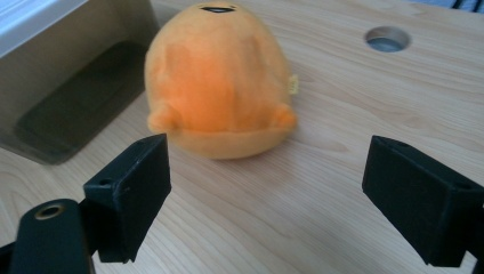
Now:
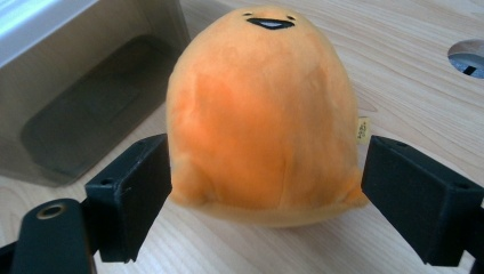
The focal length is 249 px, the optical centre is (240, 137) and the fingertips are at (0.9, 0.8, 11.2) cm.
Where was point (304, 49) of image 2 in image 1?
[241, 24]
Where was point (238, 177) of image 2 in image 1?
[197, 108]
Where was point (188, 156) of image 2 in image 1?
[162, 100]
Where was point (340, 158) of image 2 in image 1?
[271, 94]
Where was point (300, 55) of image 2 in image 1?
[238, 28]
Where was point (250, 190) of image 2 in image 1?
[207, 116]
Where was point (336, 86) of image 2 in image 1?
[268, 51]
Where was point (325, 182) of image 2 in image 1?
[260, 108]
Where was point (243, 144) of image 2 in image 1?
[199, 85]
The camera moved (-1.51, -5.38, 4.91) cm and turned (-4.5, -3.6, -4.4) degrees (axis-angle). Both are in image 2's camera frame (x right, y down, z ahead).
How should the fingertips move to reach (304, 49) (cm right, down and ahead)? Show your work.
In image 1: (241, 24)
Lens distortion: small
Without the rotation = (241, 24) rotated by (4.5, 3.6, 4.4) degrees = (267, 0)
Parallax in y = 0 - 49 = -49 px
Pixels from centre = 0 - 137 = -137 px
Depth = (focal length * move down - pixels from centre * move ahead) / parallax = (249 * (-5.38) - (-137) * 4.91) / (-49) = (-1339.62 - (-672.67)) / (-49) = -666.95 / (-49) = 13.6 cm
Right of the camera = (x - centre x) * depth / focal length = (304 - 240) * 13.6 / 249 = 3.5 cm
Down from the camera = (y - centre y) * depth / focal length = (49 - 137) * 13.6 / 249 = -4.8 cm
Offset = (right, down, depth) - fingertips = (3.5, -4.8, 13.6) - (0.9, 0.8, 11.2) = (2.6, -5.6, 2.4) cm
Between the fingers? no
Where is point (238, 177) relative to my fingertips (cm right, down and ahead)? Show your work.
In image 1: (197, 108)
Lens distortion: small
Without the rotation = (197, 108) rotated by (4.5, 3.6, 4.4) degrees = (216, 86)
Parallax in y = 86 - 177 = -91 px
Pixels from centre = 86 - 137 = -51 px
Depth = (focal length * move down - pixels from centre * move ahead) / parallax = (249 * (-5.38) - (-51) * 4.91) / (-91) = (-1339.62 - (-250.41)) / (-91) = -1089.21 / (-91) = 12.0 cm
Right of the camera = (x - centre x) * depth / focal length = (238 - 240) * 12.0 / 249 = -0.1 cm
Down from the camera = (y - centre y) * depth / focal length = (177 - 137) * 12.0 / 249 = 1.9 cm
Offset = (right, down, depth) - fingertips = (-0.1, 1.9, 12.0) - (0.9, 0.8, 11.2) = (-1.0, 1.1, 0.8) cm
Between the fingers? maybe
